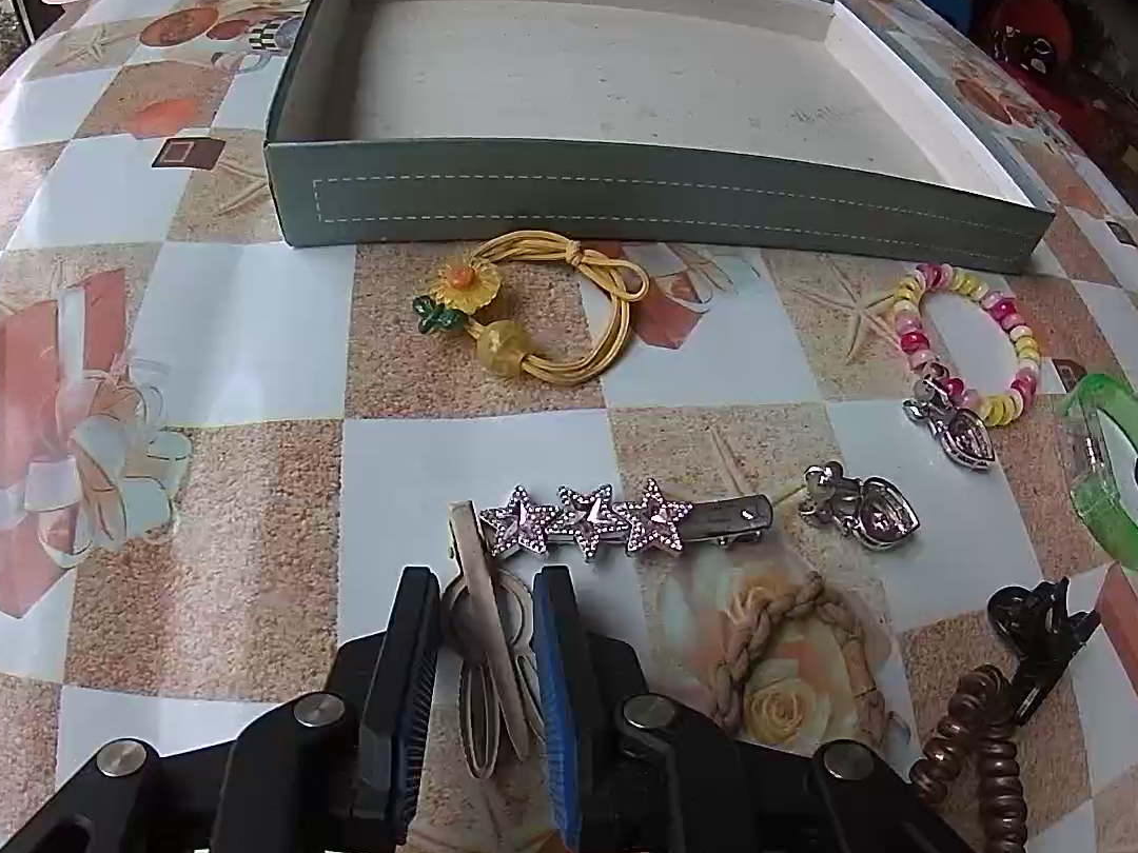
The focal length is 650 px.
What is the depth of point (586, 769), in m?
0.068
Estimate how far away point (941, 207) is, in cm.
17.6
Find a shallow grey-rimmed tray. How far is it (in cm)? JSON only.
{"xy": [459, 92], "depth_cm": 23.3}
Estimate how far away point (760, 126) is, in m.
0.233
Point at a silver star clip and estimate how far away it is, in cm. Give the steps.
Pixel: (588, 519)
Opposite edges: (560, 498), (620, 536)
Apparent span = sqrt((620 - 560)^2 + (536 - 498)^2) = 71 px
Real span ≈ 1.5 cm
Distance from the camera = focal length * real span / apparent span = 650 * 1.5 / 71 = 13.7 cm
